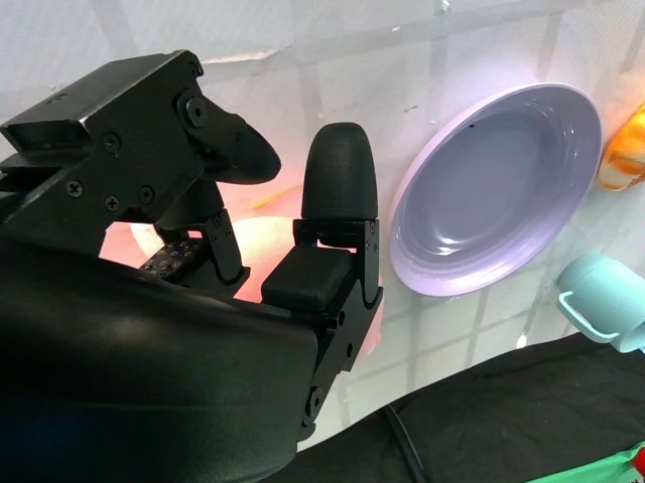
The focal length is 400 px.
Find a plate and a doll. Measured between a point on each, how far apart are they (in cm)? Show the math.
Plate: pixel (503, 181), depth ≈ 33.6 cm
Doll: pixel (269, 213), depth ≈ 28.3 cm
Offset in the image plane ≈ 19.3 cm
Depth offset = 33.6 - 28.3 = 5.3 cm
Straight-line distance = √(offset in the image plane² + depth offset²) = √(19.3² + 5.3²) = 20.0 cm
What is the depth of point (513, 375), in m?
0.885
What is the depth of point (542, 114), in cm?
29.2
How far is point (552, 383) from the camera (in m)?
0.880
